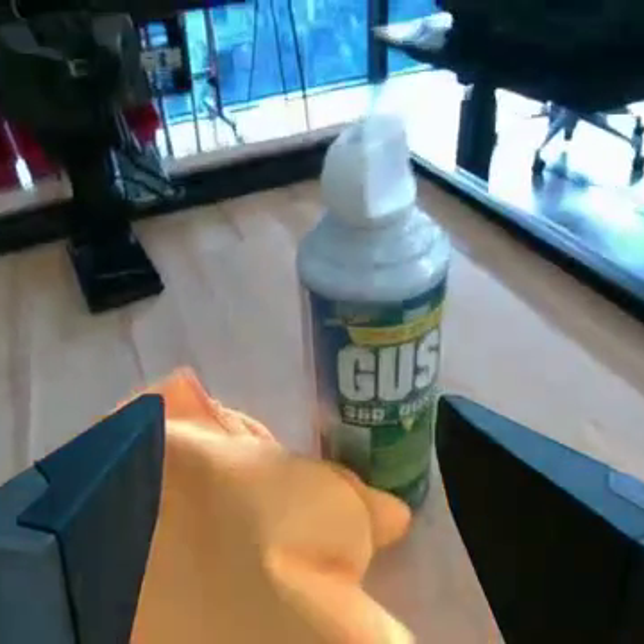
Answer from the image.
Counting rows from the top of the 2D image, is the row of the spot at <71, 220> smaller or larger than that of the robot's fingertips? The row number is smaller for the spot at <71, 220>.
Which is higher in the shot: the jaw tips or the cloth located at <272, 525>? The jaw tips are higher in the shot.
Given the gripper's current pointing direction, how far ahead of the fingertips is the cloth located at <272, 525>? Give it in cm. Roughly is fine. The along-axis distance from the fingertips to the cloth located at <272, 525> works out to 11 centimeters.
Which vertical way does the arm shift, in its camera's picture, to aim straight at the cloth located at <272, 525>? To line up on the cloth located at <272, 525>, the camera view shows the gripper should go down.
